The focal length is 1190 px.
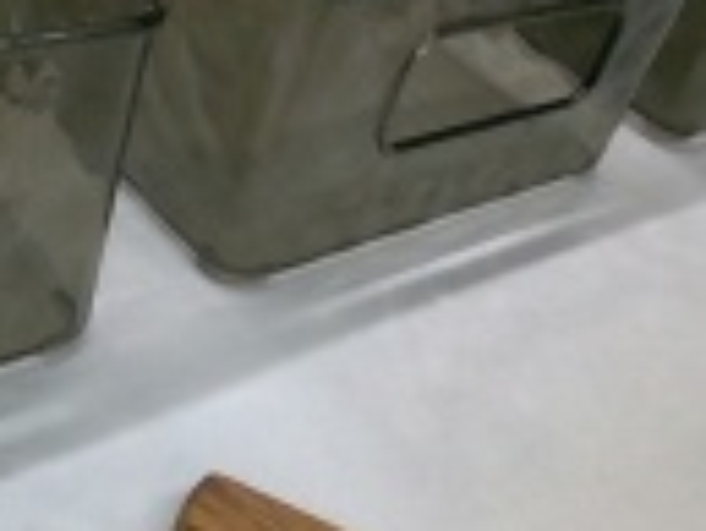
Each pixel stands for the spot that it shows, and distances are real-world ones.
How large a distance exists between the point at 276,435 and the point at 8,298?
6.1 cm

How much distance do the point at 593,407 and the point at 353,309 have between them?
2.38 inches

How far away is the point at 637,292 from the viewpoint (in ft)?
1.071

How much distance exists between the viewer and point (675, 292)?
33.2cm

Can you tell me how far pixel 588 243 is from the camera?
33.7 centimetres

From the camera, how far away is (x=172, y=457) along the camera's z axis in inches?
9.02

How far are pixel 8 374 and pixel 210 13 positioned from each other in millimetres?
86

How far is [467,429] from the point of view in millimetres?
262

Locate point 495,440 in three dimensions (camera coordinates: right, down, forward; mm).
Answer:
(30, 39, 262)

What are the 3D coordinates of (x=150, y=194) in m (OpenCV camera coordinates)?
(-0.049, -0.017, 0.284)

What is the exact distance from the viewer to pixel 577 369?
29.1cm

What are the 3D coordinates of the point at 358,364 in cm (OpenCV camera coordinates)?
(0.1, 2.2, 26.8)

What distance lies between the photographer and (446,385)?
27.1 cm

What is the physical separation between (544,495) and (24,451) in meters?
0.109

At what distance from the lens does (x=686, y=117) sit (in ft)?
1.301

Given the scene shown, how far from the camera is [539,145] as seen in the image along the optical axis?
0.334m
